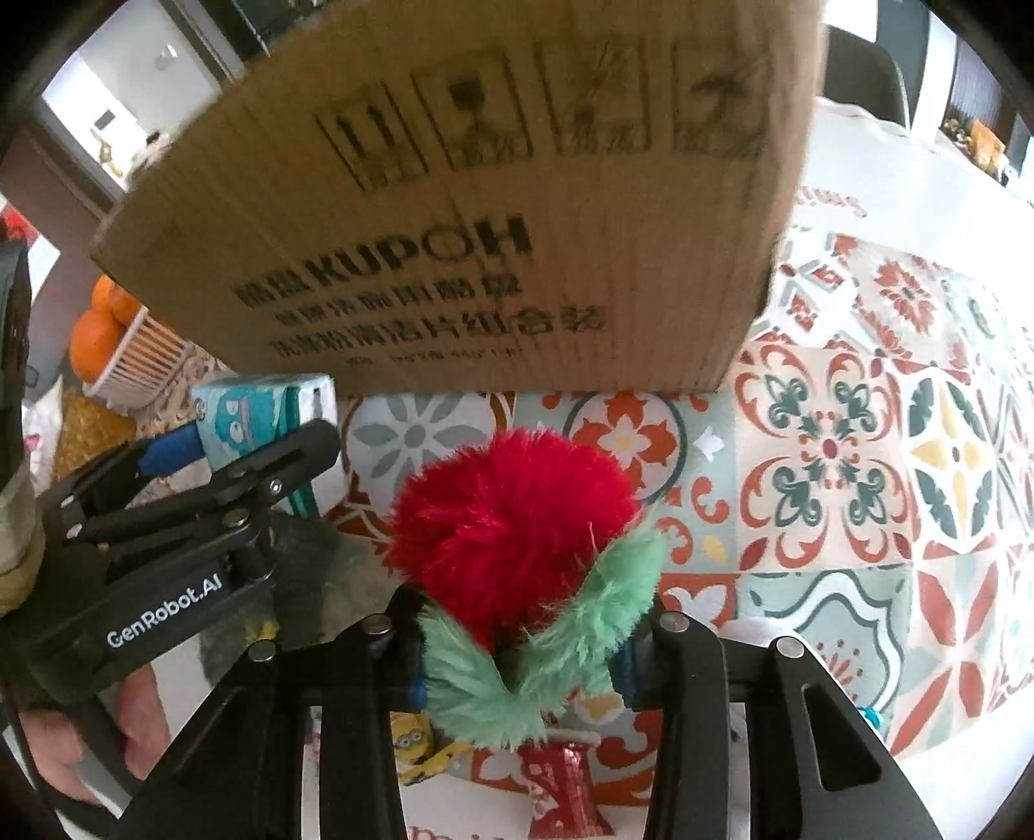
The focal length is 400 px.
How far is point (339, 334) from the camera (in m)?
0.13
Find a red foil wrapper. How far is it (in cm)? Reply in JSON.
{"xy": [554, 768], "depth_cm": 10.1}
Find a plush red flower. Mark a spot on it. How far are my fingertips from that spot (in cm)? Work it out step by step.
Where the fingertips would meet: pixel (526, 554), depth ≈ 12.9 cm
Plush red flower: pixel (501, 529), depth ≈ 8.7 cm
Forward = object depth - fingertip depth = 8.7 - 12.9 = -4.2 cm
Right of the fingertips ≈ -0.6 cm
Down from the fingertips ≈ -1.8 cm
Distance = sqrt(forward^2 + right^2 + down^2) = sqrt((-4.2)^2 + (-0.6)^2 + (-1.8)^2) = 4.6 cm
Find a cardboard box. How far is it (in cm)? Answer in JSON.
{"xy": [436, 194], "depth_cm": 7.0}
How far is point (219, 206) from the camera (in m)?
0.07
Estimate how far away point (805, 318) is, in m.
0.15
